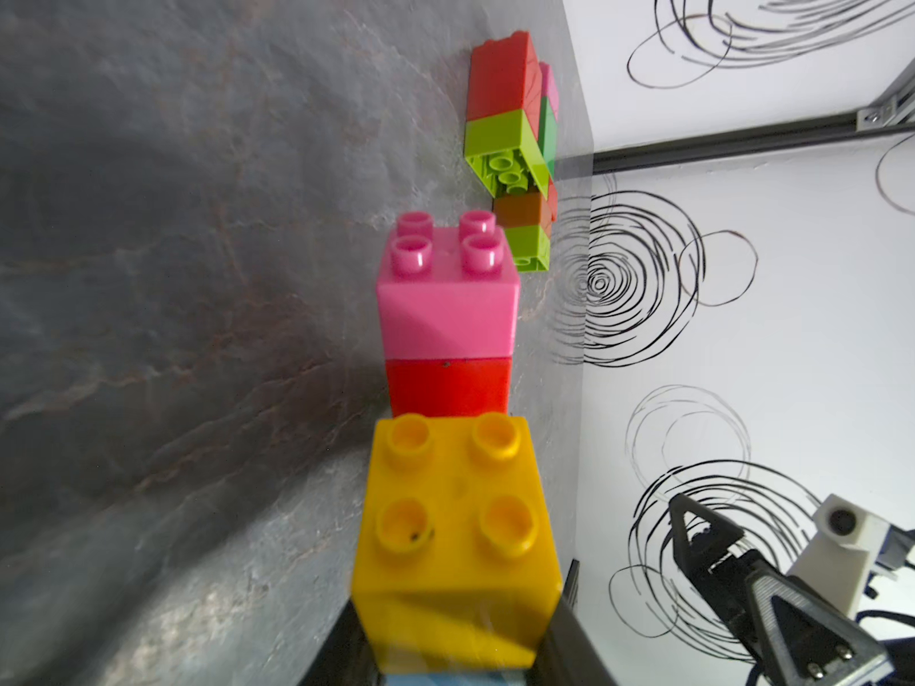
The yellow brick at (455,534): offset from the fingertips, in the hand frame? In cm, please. Right by 0.1 cm, up by 3.0 cm and back by 1.6 cm
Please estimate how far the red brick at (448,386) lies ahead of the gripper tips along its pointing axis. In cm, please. ~2.4 cm
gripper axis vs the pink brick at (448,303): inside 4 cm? No
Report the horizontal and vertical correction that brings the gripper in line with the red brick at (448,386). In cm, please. Left by 0.1 cm and up by 3.3 cm
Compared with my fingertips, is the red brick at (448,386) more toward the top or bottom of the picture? Top
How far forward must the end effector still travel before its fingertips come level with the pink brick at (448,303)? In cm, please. ~2.2 cm
